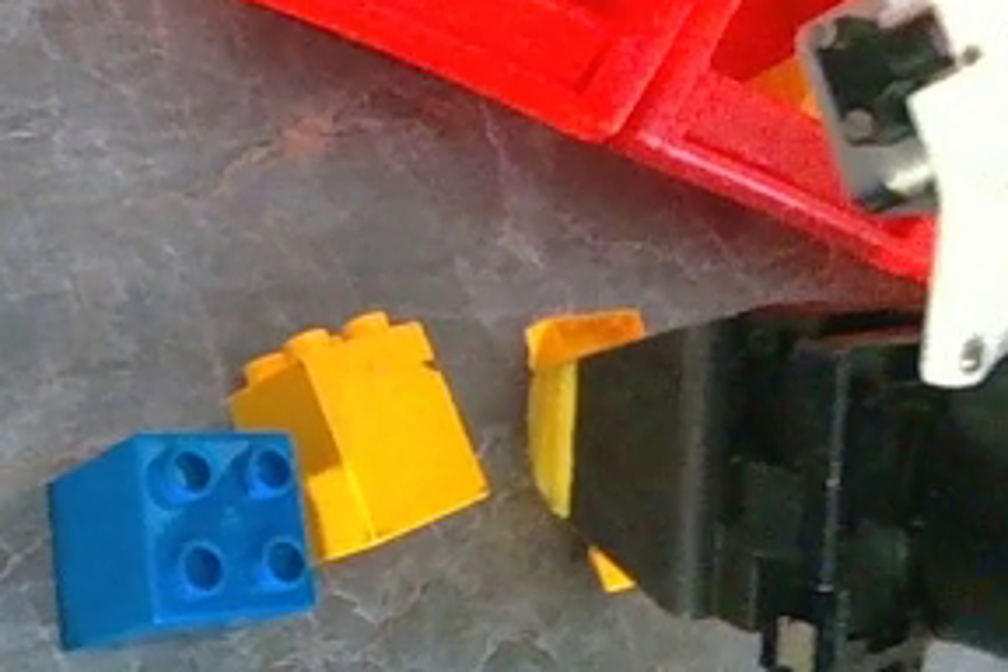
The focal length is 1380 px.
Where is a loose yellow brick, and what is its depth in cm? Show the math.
Location: (351, 432)
Opposite edges: (308, 330), (397, 535)
Apparent size = sqrt((397 - 308)**2 + (535 - 330)**2) = 223 px
Actual size ~ 4.4 cm
Distance from the camera = focal length * actual size / apparent size = 1380 * 4.4 / 223 = 27.2 cm
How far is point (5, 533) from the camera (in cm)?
25.3
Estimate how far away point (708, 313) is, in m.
0.388
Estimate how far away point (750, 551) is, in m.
0.257
